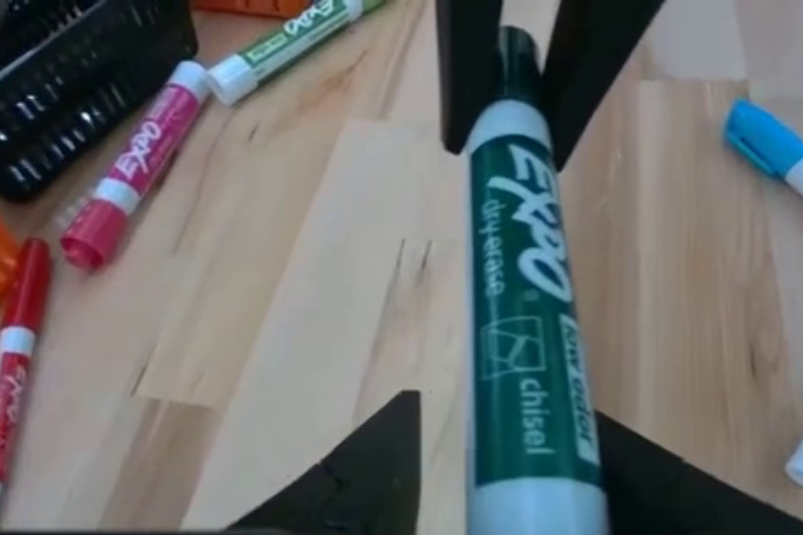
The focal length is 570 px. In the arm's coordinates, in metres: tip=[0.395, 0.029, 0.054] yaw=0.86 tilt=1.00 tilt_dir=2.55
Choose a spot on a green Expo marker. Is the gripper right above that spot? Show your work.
Green Expo marker: at (532, 334)
Spot straight below the gripper: (485, 420)
Error right in the picture ~ 0.011 m
Error up in the picture ~ -0.005 m (measured parallel to the ground, though from here the point appears above the landing spot)
Picture right, in the arm's axes = (cos(yaw), sin(yaw)) = (cos(0.86), sin(0.86)) = (0.652, 0.758)
Picture up, in the arm's axes = (-sin(yaw), cos(yaw)) = (-0.758, 0.652)
Move = error right * picture right + error up * picture up = 0.011 * (0.652, 0.758) + (-0.005) * (-0.758, 0.652) = (0.011, 0.005) m
Goal = tip + move = (0.395, 0.029) + (0.011, 0.005) = (0.406, 0.034) m
Length of the move = sqrt(0.011**2 + 0.005**2) = 0.012 m
Lined up (within 0.02 m)? 0.012 < 0.02, so yes
